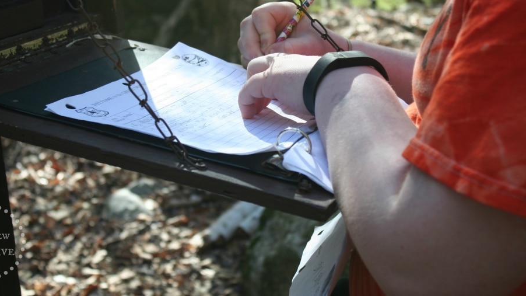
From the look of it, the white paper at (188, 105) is 76.4 cm from the camera.
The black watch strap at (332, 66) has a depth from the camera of 66.4 cm.
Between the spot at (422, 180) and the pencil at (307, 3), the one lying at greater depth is the pencil at (307, 3).
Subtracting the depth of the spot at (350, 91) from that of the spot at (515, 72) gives -8.9 cm.
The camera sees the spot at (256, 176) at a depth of 66.1 cm.
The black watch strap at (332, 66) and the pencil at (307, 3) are 16.6 cm apart.
